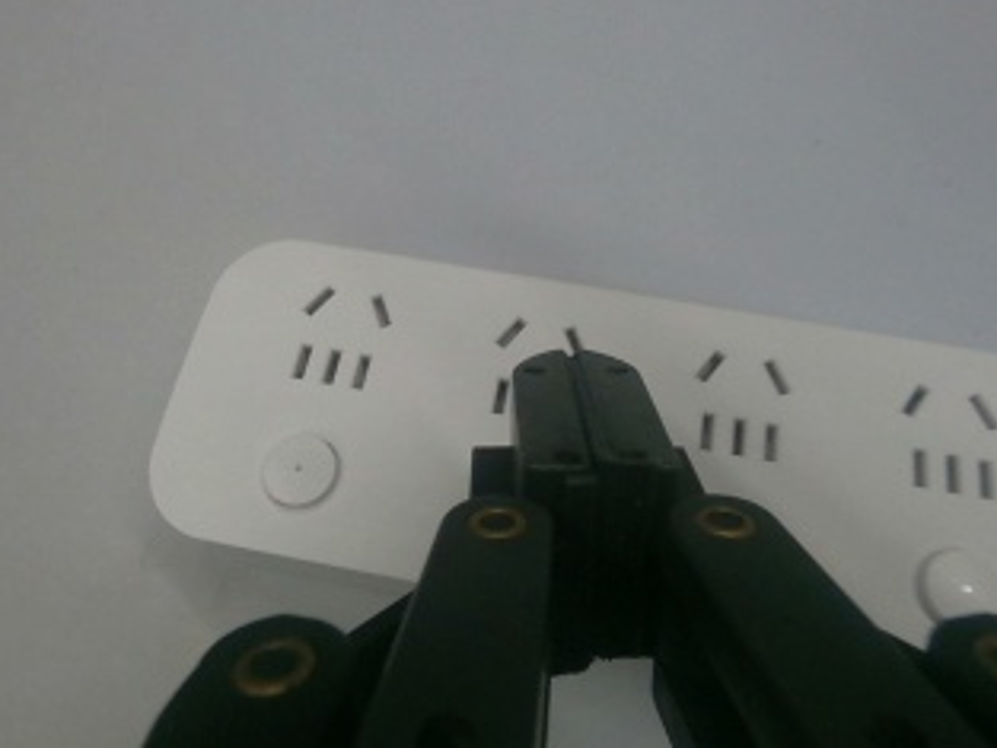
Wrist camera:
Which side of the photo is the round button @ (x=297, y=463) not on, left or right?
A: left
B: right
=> B
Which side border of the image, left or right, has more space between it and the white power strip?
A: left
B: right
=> A
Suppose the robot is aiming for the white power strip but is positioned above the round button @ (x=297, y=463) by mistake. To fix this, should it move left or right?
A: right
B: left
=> A
